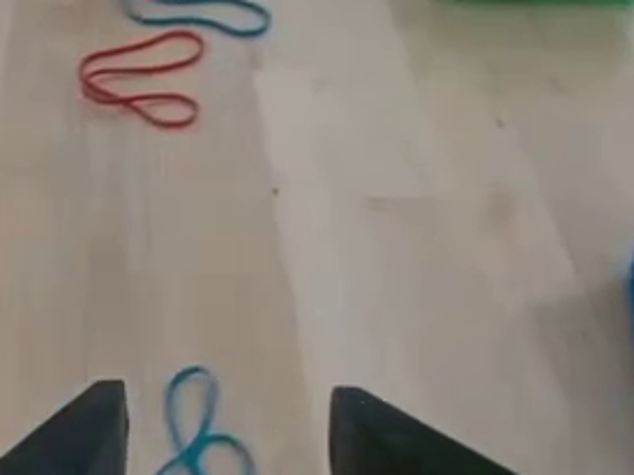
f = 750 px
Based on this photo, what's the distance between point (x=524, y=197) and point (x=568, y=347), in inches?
3.5 inches
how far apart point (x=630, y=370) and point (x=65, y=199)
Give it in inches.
10.6 inches
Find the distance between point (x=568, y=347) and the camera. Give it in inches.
14.1 inches
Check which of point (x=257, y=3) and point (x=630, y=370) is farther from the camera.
point (x=257, y=3)
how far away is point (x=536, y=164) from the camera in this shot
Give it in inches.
16.9 inches
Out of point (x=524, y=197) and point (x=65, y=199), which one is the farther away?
point (x=524, y=197)
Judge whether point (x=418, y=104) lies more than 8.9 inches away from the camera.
yes
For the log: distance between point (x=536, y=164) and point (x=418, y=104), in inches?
2.8 inches
